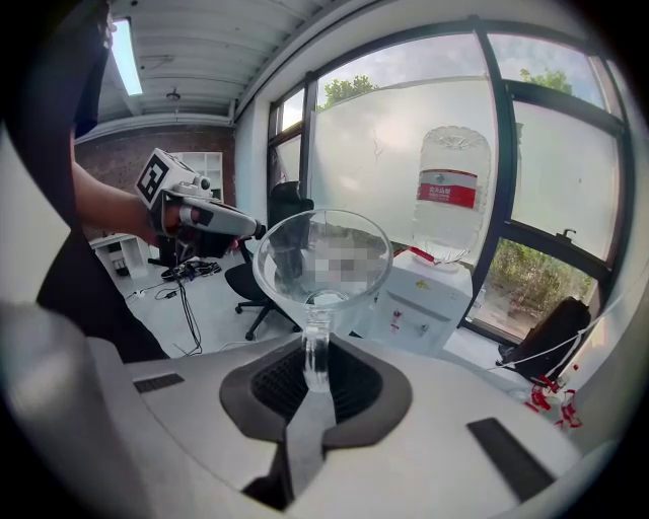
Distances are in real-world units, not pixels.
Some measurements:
Measure the straight-line distance from pixel (373, 131) to pixel (256, 332).
about 193.3 centimeters
For this image, is the camera closer to pixel (371, 362) or not, when compared with pixel (221, 340)? Write 1 for yes and 0 for no.
1
Of pixel (437, 253) and pixel (256, 332), which sits deeper in the scene?
pixel (256, 332)
Need depth of pixel (373, 131) from the camera.
about 100.0 centimeters
